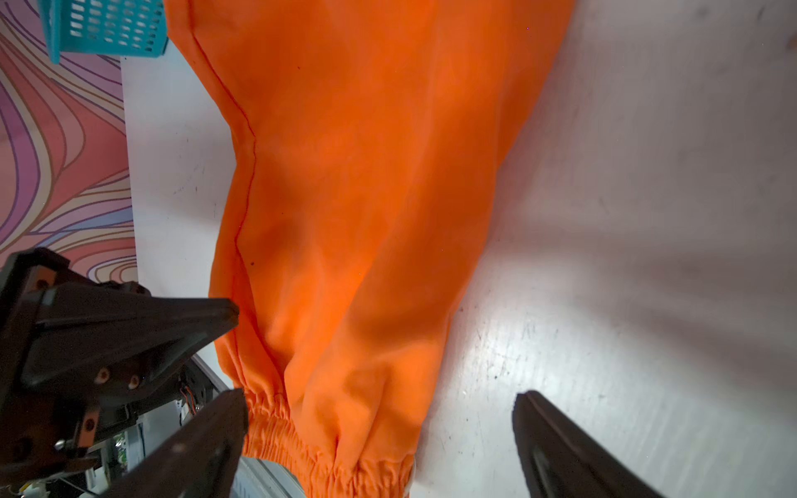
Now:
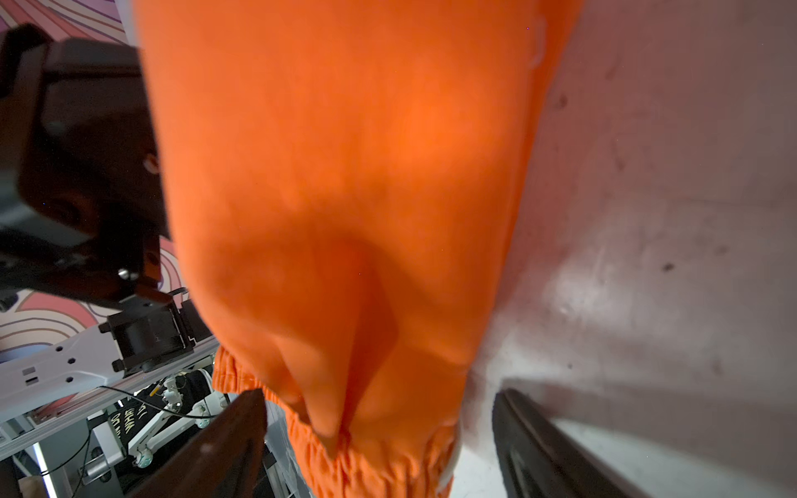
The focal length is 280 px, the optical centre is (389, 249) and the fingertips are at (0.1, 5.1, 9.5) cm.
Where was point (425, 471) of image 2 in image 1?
[399, 481]
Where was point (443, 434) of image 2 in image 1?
[408, 459]
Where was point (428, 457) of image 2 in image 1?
[401, 473]
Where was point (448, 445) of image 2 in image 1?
[410, 473]
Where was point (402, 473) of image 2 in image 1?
[387, 482]
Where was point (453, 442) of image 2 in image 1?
[411, 469]
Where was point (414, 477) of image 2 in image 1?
[393, 484]
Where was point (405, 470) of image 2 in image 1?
[389, 480]
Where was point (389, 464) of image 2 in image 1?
[382, 476]
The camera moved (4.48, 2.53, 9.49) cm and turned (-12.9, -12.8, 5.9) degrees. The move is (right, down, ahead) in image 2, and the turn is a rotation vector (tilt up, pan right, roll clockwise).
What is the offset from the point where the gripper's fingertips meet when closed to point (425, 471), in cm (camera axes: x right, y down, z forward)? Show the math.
Same point in image 1: (399, 481)
Lens distortion: small, but non-square pixels can throw off triangulation
Depth ≈ 9.3 cm
Right of the camera ≈ 1.2 cm
Down from the camera ≈ 6.9 cm
From the fingertips = (right, down, depth) − fingertips = (1.2, 6.9, 9.3) − (0.1, 5.1, 9.5) = (1.1, 1.8, -0.2) cm
Between the fingers? maybe
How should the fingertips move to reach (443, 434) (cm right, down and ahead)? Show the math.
Same point in image 1: (408, 459)
Lens distortion: small, but non-square pixels can throw off triangulation
Depth ≈ 9.1 cm
Right of the camera ≈ 1.8 cm
Down from the camera ≈ 5.7 cm
From the fingertips = (right, down, depth) − fingertips = (1.8, 5.7, 9.1) − (0.1, 5.1, 9.5) = (1.7, 0.6, -0.4) cm
Between the fingers? yes
